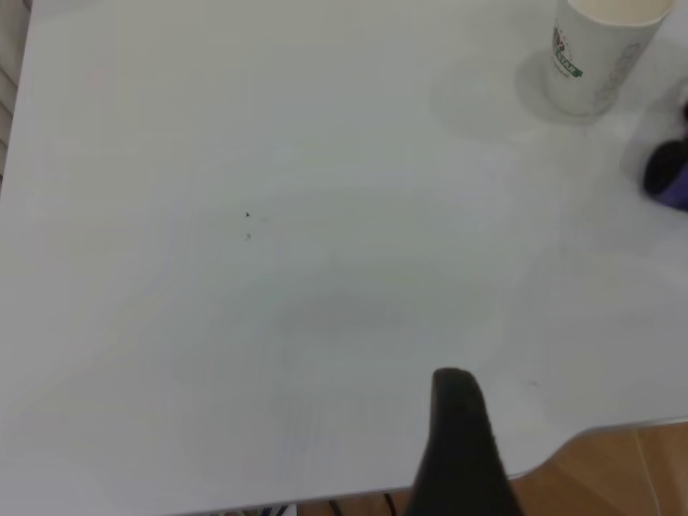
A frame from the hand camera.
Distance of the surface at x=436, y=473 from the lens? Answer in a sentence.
From where the picture was taken, the surface at x=436, y=473 is about 4 in away.
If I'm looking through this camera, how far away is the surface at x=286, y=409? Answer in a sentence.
Relative to the camera, the surface at x=286, y=409 sits at a depth of 19 in.
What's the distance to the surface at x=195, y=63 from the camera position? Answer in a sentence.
The camera depth at the surface at x=195, y=63 is 25 in.
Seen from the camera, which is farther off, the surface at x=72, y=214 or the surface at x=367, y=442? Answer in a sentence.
Of the pair the surface at x=72, y=214 and the surface at x=367, y=442, the one farther out is the surface at x=72, y=214.
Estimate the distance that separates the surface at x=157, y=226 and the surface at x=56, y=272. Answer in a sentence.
As the crow flies, the surface at x=157, y=226 to the surface at x=56, y=272 is 3 in.
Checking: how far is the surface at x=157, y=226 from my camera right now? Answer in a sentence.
The estimated depth of the surface at x=157, y=226 from the camera is 22 in.
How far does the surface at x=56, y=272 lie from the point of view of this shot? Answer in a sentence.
The surface at x=56, y=272 lies at roughly 21 in from the camera.
